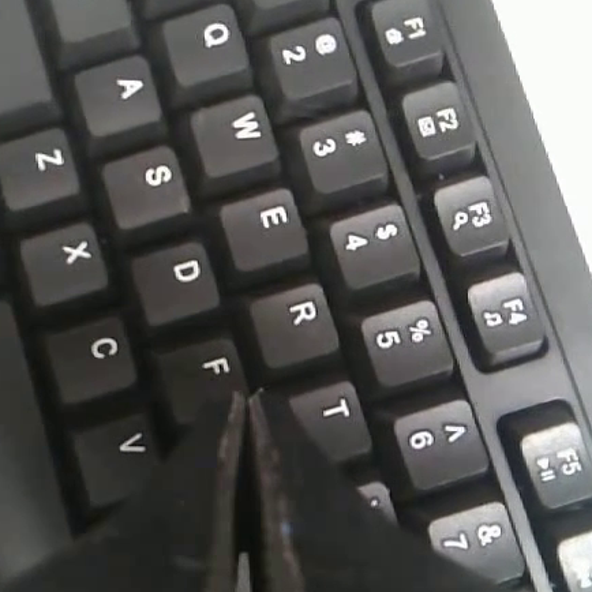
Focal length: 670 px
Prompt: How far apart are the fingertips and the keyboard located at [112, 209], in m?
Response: 0.055 meters

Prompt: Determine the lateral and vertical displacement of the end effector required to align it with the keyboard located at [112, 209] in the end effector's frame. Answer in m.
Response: 0.025 meters left / 0.043 meters up

